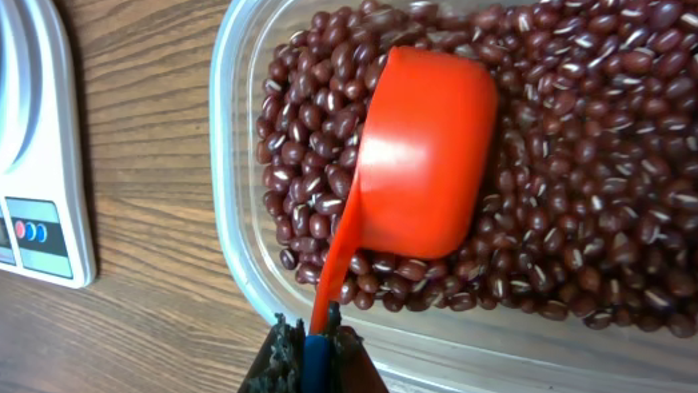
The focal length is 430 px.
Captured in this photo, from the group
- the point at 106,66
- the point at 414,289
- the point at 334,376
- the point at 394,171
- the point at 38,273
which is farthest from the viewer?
the point at 38,273

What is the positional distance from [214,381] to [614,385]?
20.1cm

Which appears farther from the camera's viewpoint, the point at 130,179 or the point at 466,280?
the point at 130,179

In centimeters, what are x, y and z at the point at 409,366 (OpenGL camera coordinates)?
(2.6, -7.5, -19.4)

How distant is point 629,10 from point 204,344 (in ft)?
0.815

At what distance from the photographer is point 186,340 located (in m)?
0.258

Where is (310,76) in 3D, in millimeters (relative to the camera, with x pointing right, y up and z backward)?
(-11, 34, -123)

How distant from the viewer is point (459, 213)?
0.109m

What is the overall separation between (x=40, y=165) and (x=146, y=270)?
97 mm

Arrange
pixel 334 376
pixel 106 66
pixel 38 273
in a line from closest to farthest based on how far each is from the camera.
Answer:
pixel 334 376 < pixel 106 66 < pixel 38 273

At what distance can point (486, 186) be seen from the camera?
4.84 inches

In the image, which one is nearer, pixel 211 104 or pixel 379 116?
pixel 379 116

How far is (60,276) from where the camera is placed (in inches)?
11.22

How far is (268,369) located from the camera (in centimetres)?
7.0

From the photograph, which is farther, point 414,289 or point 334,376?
point 414,289

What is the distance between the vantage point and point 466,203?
0.360ft

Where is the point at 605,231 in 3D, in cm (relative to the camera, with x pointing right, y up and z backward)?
(6.5, -0.9, -11.4)

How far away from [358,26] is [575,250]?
8.4 centimetres

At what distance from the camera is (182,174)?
0.792 ft

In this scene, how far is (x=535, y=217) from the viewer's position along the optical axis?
0.389 feet

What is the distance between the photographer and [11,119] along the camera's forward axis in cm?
24.9

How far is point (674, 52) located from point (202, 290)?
0.763 feet

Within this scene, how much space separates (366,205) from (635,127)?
0.073 metres
